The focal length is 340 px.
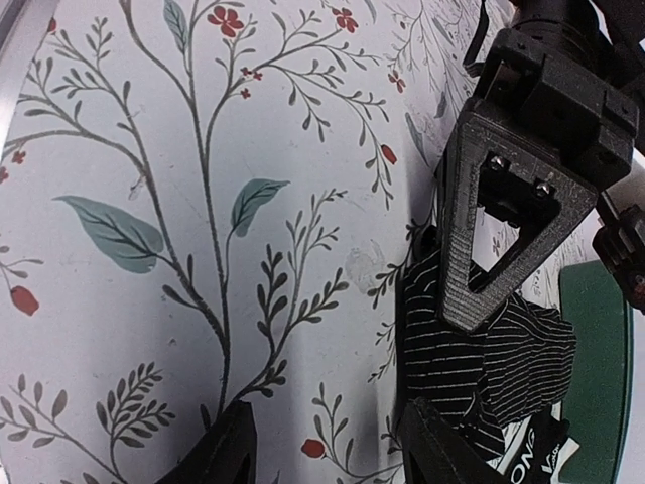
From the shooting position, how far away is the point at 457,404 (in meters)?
0.112

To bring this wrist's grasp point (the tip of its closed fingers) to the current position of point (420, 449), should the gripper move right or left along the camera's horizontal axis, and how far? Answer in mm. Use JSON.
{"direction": "right", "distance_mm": 24}

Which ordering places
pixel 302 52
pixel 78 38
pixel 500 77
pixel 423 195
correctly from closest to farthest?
pixel 78 38
pixel 500 77
pixel 302 52
pixel 423 195

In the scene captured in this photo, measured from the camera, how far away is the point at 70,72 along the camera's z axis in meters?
0.077

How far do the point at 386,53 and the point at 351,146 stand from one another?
81 mm

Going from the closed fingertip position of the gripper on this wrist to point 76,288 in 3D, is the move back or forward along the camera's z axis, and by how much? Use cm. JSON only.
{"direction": "back", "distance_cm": 2.0}

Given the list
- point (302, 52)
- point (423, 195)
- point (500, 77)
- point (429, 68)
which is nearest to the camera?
point (500, 77)

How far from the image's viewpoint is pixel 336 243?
0.131 meters

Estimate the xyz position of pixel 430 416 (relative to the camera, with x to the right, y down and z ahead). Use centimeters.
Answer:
(2.7, 4.5, 7.7)

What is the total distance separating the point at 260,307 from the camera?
0.350ft

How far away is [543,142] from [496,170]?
2.4 cm

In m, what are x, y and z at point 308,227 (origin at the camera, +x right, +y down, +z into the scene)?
(-0.006, -0.004, 0.124)

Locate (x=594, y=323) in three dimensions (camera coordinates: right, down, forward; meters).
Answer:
(0.295, 0.092, 0.288)

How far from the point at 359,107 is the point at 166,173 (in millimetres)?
97

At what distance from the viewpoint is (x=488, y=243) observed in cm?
21.6

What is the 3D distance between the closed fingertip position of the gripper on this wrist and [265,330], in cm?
3.3

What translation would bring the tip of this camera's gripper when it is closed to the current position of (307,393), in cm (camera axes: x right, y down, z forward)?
(-0.7, 0.1, 1.8)

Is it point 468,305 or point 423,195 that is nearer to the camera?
point 468,305

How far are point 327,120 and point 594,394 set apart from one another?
15.75 inches

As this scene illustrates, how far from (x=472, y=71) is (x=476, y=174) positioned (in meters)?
0.199

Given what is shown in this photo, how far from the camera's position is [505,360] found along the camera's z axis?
188mm

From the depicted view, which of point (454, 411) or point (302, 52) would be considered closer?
point (454, 411)

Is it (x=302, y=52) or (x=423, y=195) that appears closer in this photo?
(x=302, y=52)

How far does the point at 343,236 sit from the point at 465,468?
9.4cm

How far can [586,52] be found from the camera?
118 mm

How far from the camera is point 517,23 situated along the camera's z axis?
5.41 inches

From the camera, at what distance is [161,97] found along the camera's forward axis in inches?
3.76
